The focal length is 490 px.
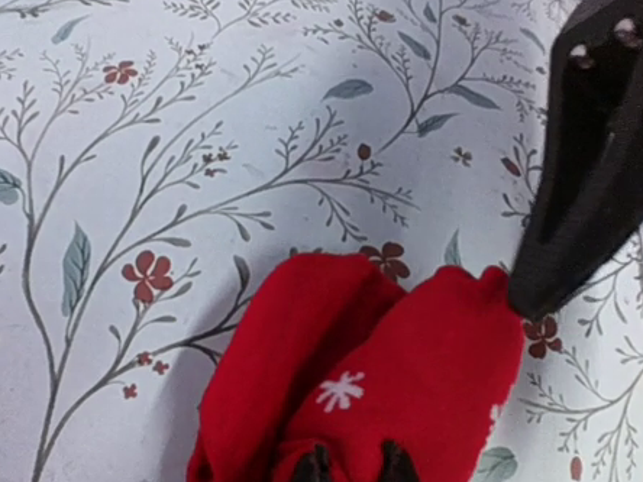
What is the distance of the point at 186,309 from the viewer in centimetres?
13.3

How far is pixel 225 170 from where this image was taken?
0.530 feet

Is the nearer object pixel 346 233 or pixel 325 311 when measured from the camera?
pixel 325 311

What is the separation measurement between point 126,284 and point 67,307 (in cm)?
1.8

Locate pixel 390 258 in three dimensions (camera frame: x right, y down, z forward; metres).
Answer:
(0.023, 0.006, 0.161)

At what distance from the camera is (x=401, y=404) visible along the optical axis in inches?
3.75

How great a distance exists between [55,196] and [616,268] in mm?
219

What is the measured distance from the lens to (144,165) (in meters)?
0.154

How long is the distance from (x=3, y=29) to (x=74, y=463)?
175 mm

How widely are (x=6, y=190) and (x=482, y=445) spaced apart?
0.503ft

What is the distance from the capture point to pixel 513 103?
0.233m

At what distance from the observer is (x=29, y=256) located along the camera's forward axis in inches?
4.99

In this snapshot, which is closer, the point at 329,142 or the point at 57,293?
the point at 57,293

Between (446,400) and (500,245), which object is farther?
(500,245)

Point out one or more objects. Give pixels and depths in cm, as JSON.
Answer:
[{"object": "white floral-print tablecloth", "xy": [112, 102], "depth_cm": 16.4}]

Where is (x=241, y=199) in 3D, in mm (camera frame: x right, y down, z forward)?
(-26, -13, 157)

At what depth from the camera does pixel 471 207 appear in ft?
0.602

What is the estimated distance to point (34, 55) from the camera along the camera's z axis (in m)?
0.166
